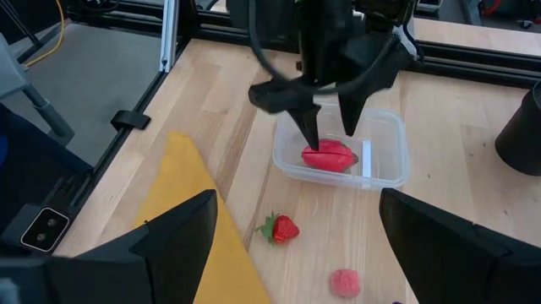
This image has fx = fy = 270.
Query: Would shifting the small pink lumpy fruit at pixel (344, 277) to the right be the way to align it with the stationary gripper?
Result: No
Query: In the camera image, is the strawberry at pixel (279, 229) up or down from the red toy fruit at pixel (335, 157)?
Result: Down
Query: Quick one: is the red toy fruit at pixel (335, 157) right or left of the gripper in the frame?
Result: Right
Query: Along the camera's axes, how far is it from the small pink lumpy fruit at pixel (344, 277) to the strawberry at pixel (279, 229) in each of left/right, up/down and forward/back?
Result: 7.3 cm to the left / 5.1 cm up / 1.3 cm forward
